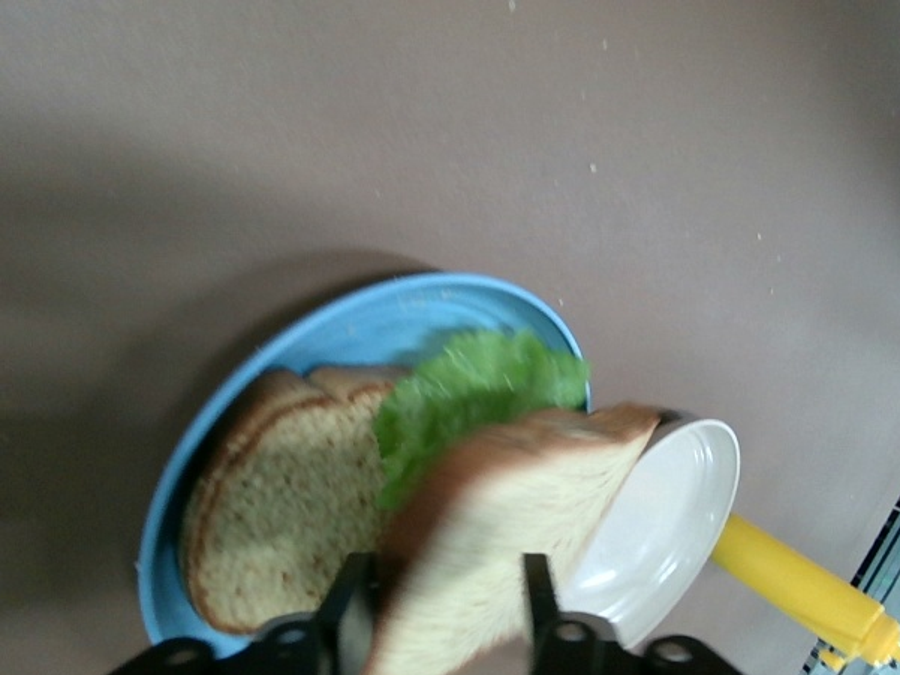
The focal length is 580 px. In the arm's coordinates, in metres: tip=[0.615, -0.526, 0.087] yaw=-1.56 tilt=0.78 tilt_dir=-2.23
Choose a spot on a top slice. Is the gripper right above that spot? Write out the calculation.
Top slice: pixel (509, 524)
Going straight down, the gripper lands at: (447, 584)
Offset right in the image ~ 0.020 m
Offset up in the image ~ 0.014 m
Image right, in the arm's axes = (cos(yaw), sin(yaw)) = (cos(-1.56), sin(-1.56)) = (0.011, -1.000)
Image up, in the arm's axes = (-sin(yaw), cos(yaw)) = (1.000, 0.011)
Move = offset right * image right + offset up * image up = 0.020 * (0.011, -1.000) + 0.014 * (1.000, 0.011) = (0.014, -0.020) m
Goal = tip + move = (0.615, -0.526) + (0.014, -0.020) = (0.629, -0.546) m
Distance to move = sqrt(0.014**2 + (-0.020)**2) = 0.024 m
Lined up (within 0.02 m)? 0.024 >= 0.02, so no
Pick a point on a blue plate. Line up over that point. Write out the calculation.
Blue plate: pixel (376, 322)
Going straight down, the gripper lands at: (447, 584)
Offset right in the image ~ 0.029 m (as if seen from straight overhead; perspective puts the point's pixel left of the landing spot)
Offset up in the image ~ 0.041 m
Image right, in the arm's axes = (cos(yaw), sin(yaw)) = (cos(-1.56), sin(-1.56)) = (0.011, -1.000)
Image up, in the arm's axes = (-sin(yaw), cos(yaw)) = (1.000, 0.011)
Move = offset right * image right + offset up * image up = 0.029 * (0.011, -1.000) + 0.041 * (1.000, 0.011) = (0.041, -0.029) m
Goal = tip + move = (0.615, -0.526) + (0.041, -0.029) = (0.656, -0.555) m
Distance to move = sqrt(0.041**2 + (-0.029)**2) = 0.050 m
Lined up to begin with (within 0.02 m)? 0.050 >= 0.02, so no
